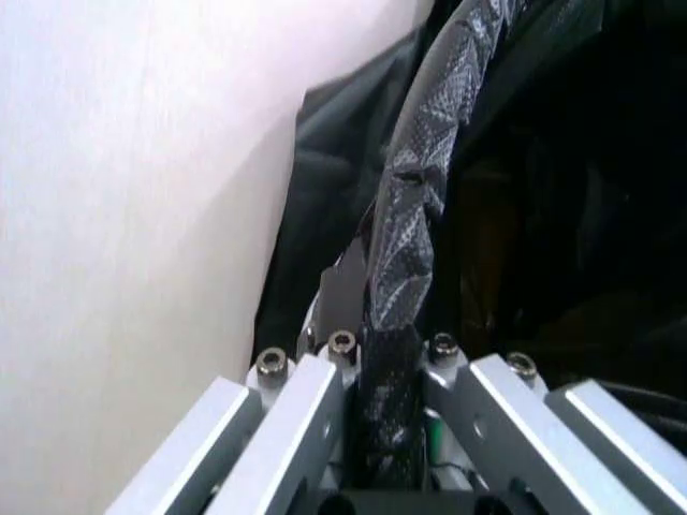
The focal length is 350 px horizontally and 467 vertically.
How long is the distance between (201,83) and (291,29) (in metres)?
0.087

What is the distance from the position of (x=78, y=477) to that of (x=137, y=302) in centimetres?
16.6

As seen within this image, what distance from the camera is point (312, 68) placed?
1.067 feet

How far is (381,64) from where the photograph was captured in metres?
0.302

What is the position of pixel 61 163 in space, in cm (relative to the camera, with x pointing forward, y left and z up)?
(28.7, 23.3, 6.0)

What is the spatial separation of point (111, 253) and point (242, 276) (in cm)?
11.8

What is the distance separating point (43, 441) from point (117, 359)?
95mm

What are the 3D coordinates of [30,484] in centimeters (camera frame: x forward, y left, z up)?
(35.0, 31.4, -17.0)

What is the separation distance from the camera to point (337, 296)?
116 mm

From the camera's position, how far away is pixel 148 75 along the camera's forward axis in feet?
0.950

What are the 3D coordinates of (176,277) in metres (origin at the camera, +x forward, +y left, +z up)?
(0.339, 0.160, -0.013)

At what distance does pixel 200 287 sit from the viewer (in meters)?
0.348

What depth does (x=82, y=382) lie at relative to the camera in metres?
0.339

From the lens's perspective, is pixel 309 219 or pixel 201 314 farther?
pixel 201 314

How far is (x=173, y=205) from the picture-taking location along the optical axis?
0.321 m

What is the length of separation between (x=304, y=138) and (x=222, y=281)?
148 millimetres

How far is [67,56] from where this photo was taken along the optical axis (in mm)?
270

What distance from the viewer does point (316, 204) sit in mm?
295

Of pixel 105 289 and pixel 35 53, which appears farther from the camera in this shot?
pixel 105 289

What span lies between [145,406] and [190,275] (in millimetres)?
122
